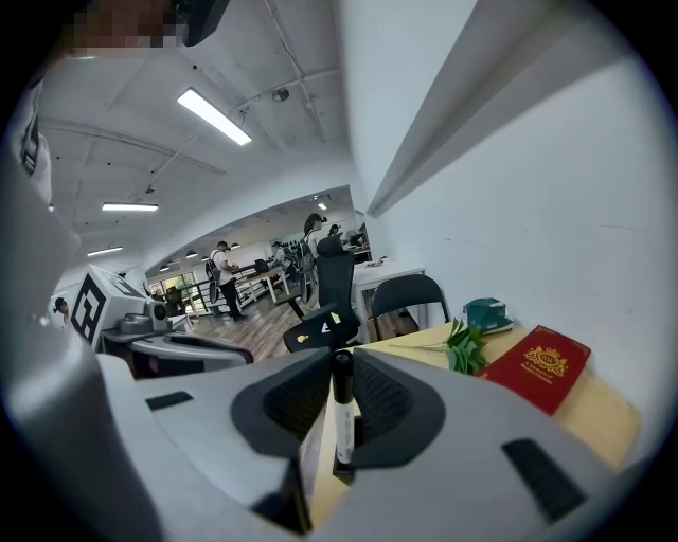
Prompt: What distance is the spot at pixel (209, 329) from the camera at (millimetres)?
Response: 2845 millimetres

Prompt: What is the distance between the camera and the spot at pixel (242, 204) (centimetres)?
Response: 311.6 centimetres

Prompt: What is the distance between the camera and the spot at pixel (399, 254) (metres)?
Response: 1.804 metres

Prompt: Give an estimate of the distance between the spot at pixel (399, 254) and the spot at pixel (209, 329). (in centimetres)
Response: 407.6 centimetres

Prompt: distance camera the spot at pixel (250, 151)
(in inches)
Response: 105.5 inches

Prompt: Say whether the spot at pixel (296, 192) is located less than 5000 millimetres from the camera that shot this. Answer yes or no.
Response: yes

